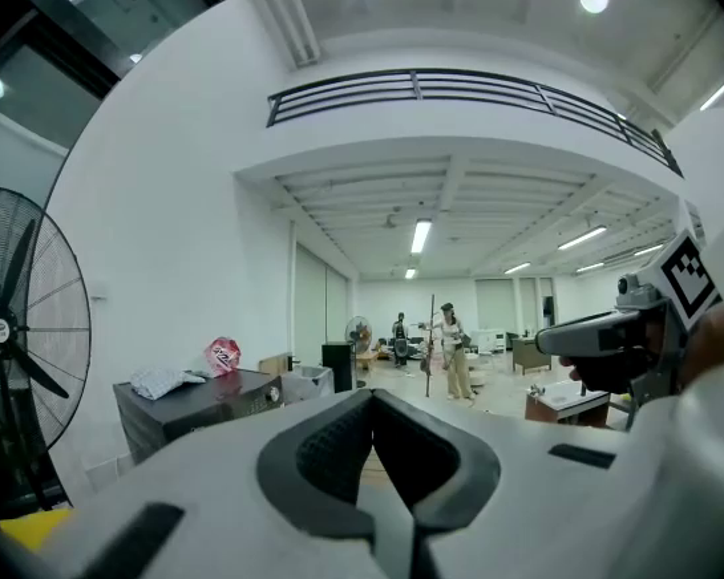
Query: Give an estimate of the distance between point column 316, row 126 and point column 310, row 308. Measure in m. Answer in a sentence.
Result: A string stretched from point column 316, row 126 to point column 310, row 308 would measure 2.741 metres.
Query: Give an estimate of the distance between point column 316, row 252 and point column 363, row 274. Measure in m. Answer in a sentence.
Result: A string stretched from point column 316, row 252 to point column 363, row 274 would measure 2.255 metres.
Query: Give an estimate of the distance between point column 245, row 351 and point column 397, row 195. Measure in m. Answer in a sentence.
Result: A string stretched from point column 245, row 351 to point column 397, row 195 would measure 2.447 metres.
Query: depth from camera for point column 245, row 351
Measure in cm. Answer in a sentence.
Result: The distance from the camera to point column 245, row 351 is 163.4 centimetres.
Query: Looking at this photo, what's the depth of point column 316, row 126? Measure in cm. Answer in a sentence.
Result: Along the camera's viewing axis, point column 316, row 126 is 139.9 centimetres out.
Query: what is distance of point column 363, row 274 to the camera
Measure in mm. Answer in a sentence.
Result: The distance from the camera to point column 363, row 274 is 5867 millimetres.
